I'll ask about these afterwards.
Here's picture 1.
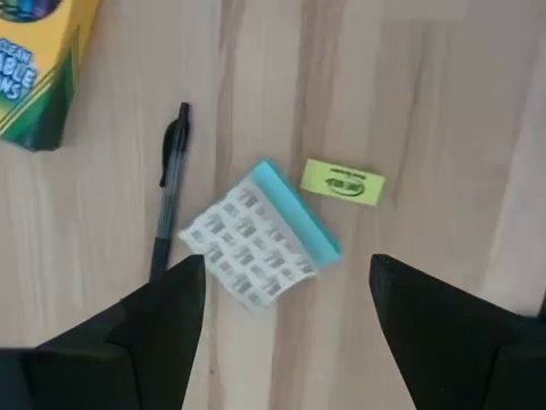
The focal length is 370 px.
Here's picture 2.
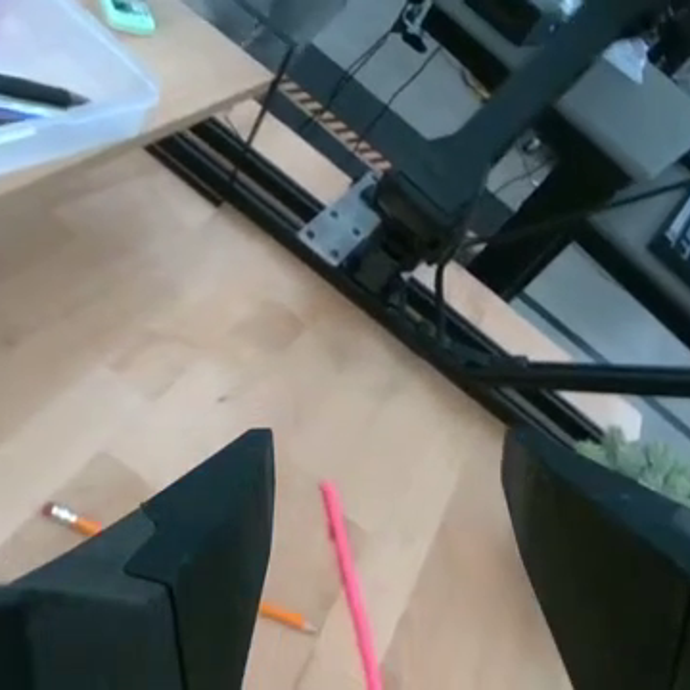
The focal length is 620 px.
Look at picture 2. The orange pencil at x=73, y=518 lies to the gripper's left.
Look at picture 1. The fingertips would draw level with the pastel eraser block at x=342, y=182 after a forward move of 12 centimeters.
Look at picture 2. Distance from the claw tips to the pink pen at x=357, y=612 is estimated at 36 centimeters.
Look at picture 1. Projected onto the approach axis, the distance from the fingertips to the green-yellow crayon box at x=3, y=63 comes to 12 centimeters.
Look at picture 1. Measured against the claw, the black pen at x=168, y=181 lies left.
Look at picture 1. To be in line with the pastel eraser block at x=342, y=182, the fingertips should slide 4 centimeters right.
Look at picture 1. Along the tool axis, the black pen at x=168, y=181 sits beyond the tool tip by 13 centimeters.
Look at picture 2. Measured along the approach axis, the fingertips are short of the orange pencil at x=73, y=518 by 22 centimeters.
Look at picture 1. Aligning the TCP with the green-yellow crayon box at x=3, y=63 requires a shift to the left.
